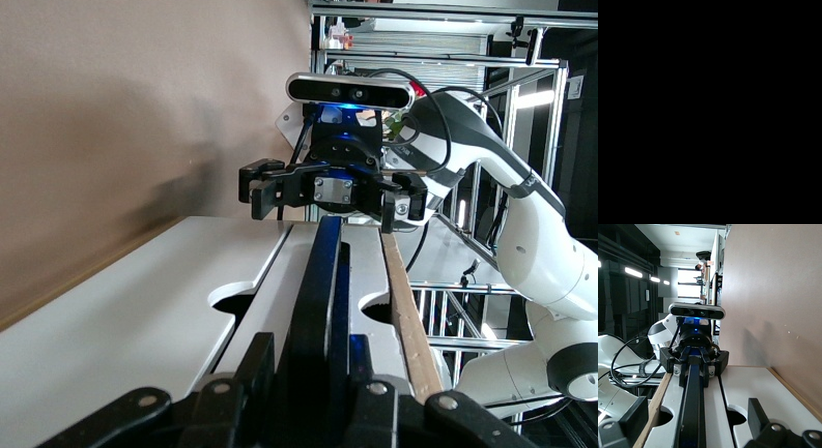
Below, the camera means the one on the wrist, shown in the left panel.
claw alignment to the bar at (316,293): right by 0.3 centimetres; up by 2.7 centimetres
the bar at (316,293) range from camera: 16.1 centimetres
